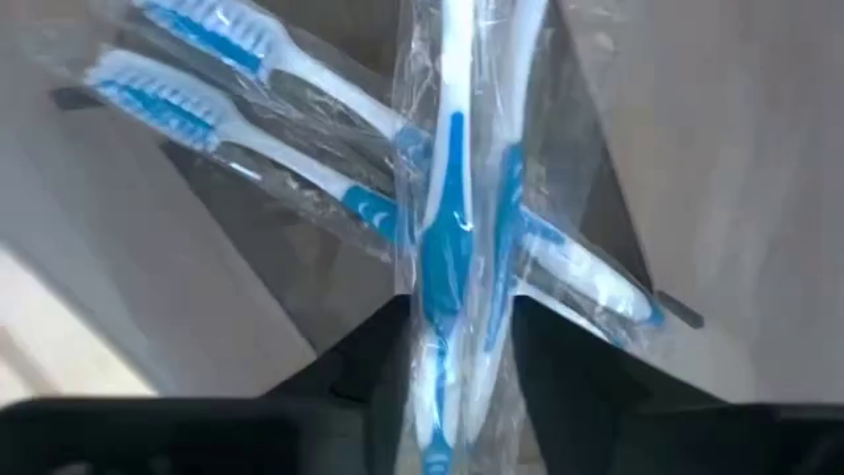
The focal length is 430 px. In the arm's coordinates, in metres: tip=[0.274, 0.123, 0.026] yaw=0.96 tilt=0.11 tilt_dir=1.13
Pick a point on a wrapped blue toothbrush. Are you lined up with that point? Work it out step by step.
Wrapped blue toothbrush: at (442, 310)
Spot straight below the gripper: (463, 311)
Gap right in the image ≈ -0.006 m
Gap up in the image ≈ 0.003 m
Image right, in the arm's axes = (cos(yaw), sin(yaw)) = (cos(0.96), sin(0.96)) = (0.574, 0.819)
Image up, in the arm's axes = (-sin(yaw), cos(yaw)) = (-0.819, 0.574)
Move = gap right · image right + gap up · image up = -0.006 · (0.574, 0.819) + 0.003 · (-0.819, 0.574) = (-0.006, -0.003) m
Goal = tip + move = (0.274, 0.123) + (-0.006, -0.003) = (0.268, 0.120) m
Distance to move = √((-0.006)² + (-0.003)²) = 0.007 m
Lined up (within 0.02 m)? 0.007 < 0.02, so yes
